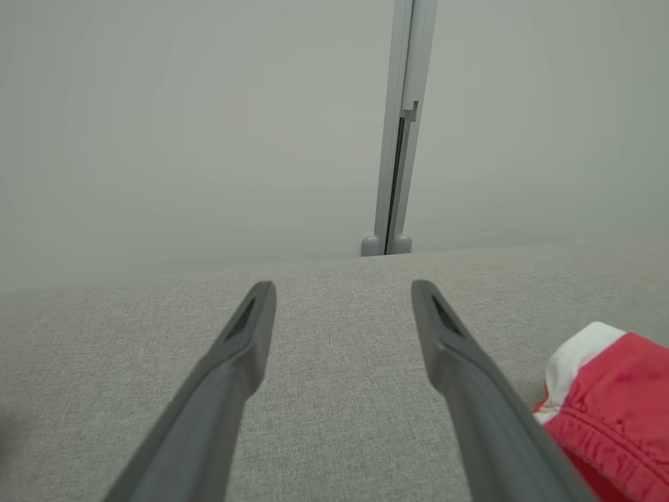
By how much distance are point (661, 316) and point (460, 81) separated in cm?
49.8

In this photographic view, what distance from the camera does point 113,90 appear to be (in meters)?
0.538

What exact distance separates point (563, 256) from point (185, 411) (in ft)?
1.533

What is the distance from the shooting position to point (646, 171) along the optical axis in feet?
2.523

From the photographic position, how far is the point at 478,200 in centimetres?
73.9

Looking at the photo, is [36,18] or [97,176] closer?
[36,18]

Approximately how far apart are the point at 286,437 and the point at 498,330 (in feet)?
0.604

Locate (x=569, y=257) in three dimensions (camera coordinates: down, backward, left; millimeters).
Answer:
(8, -405, -293)

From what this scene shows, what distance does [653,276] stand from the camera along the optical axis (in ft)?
1.189

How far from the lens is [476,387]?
0.220 feet

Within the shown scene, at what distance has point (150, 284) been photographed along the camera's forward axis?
1.140 feet

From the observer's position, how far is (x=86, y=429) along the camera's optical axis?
0.637ft

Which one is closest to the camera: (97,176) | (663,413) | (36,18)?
(663,413)

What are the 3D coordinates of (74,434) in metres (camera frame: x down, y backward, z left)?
(0.105, -0.191, 0.148)

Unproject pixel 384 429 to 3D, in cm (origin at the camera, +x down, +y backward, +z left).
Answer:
(10.3, -19.1, -2.9)

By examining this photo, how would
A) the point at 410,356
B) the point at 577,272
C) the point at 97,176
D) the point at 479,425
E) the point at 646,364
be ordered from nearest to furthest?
the point at 479,425
the point at 646,364
the point at 410,356
the point at 577,272
the point at 97,176

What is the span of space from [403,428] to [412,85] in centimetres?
59.0

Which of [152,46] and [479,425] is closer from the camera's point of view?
[479,425]

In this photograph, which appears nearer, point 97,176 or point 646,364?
point 646,364

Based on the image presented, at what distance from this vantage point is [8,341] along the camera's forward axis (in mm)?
267

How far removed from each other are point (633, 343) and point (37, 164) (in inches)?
30.61

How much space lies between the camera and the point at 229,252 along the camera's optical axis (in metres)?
0.699

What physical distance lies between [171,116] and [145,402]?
49.8 centimetres
